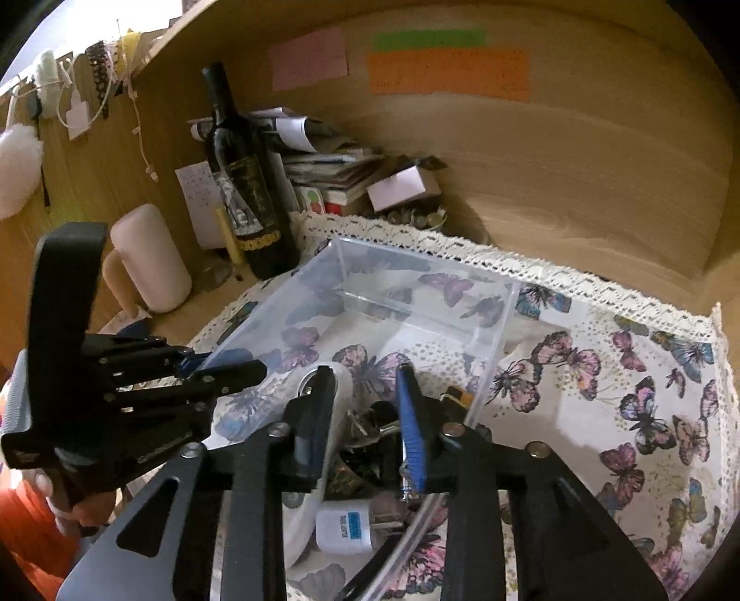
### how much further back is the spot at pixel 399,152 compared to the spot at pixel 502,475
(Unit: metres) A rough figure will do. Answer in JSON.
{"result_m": 0.29}

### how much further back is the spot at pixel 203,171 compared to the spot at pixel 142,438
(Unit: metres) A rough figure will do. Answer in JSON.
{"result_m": 0.25}

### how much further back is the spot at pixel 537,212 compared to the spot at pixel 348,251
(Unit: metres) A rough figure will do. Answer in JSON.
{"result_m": 0.05}

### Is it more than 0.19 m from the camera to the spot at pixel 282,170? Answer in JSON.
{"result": true}

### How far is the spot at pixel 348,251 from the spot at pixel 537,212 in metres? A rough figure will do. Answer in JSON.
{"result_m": 0.25}

